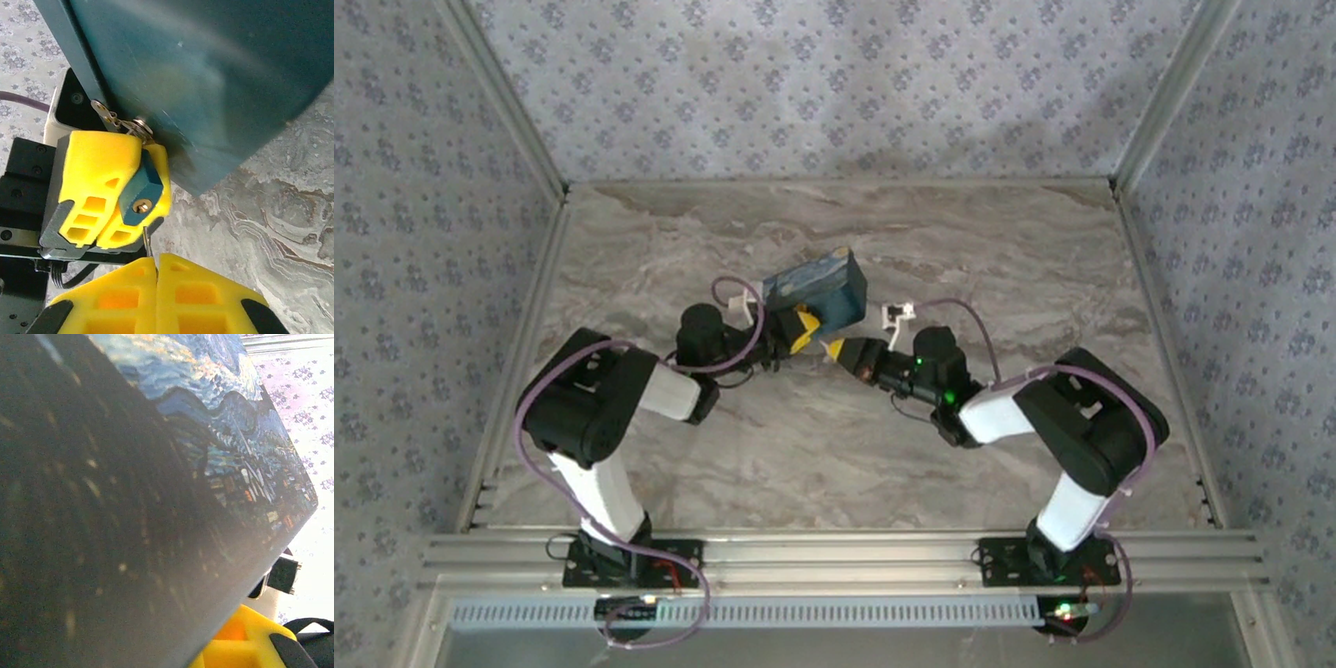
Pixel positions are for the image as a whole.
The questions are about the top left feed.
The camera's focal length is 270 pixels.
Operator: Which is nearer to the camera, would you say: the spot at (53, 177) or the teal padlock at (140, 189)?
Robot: teal padlock at (140, 189)
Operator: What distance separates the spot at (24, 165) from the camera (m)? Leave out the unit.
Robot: 0.155
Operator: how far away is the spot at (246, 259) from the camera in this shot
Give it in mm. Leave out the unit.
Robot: 210
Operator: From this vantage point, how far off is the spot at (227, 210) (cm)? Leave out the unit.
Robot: 24.4
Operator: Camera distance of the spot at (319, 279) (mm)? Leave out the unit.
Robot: 156
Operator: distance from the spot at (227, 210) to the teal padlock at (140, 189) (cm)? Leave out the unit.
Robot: 15.6
